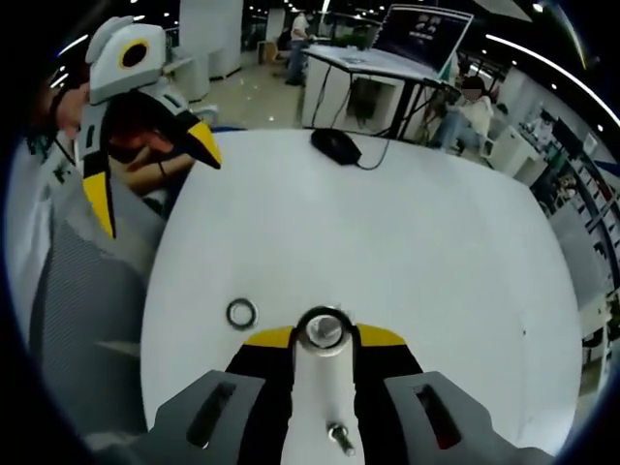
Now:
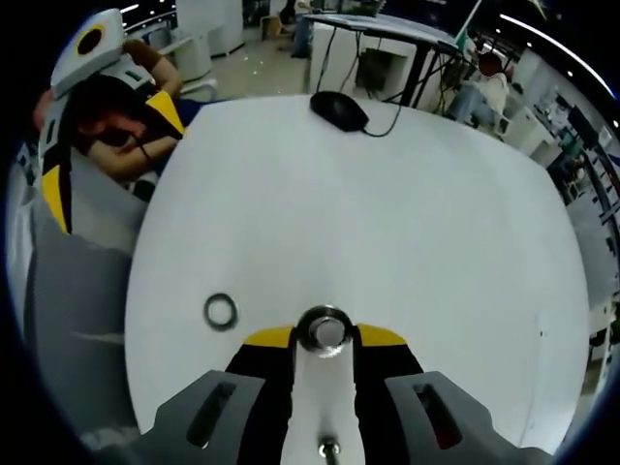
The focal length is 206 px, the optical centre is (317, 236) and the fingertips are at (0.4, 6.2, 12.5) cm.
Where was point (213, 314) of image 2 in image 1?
[235, 316]
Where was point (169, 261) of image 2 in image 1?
[189, 270]
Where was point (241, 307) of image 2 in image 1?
[260, 310]
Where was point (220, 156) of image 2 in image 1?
[235, 182]
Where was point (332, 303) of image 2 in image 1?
[334, 305]
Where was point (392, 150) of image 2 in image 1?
[383, 180]
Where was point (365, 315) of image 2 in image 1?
[364, 316]
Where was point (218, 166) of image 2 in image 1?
[234, 190]
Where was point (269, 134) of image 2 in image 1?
[277, 165]
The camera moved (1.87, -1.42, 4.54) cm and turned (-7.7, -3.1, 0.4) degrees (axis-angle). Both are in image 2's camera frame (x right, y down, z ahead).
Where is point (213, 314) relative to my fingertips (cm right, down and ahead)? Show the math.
Same point in image 1: (235, 316)
Lens distortion: too large to triangulate
Depth by eye ≈ 16.3 cm
Right of the camera ≈ -9.6 cm
Down from the camera ≈ 7.1 cm
Offset = (right, down, depth) - fingertips = (-9.6, 7.1, 16.3) - (0.4, 6.2, 12.5) = (-10.0, 0.9, 3.8) cm
Would closing now pinch that exact spot? no
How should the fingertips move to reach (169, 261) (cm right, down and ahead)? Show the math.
Same point in image 1: (189, 270)
Lens distortion: too large to triangulate
Depth by eye ≈ 18.1 cm
Right of the camera ≈ -16.2 cm
Down from the camera ≈ 2.6 cm
Offset = (right, down, depth) - fingertips = (-16.2, 2.6, 18.1) - (0.4, 6.2, 12.5) = (-16.6, -3.6, 5.6) cm
Would closing now pinch that exact spot? no
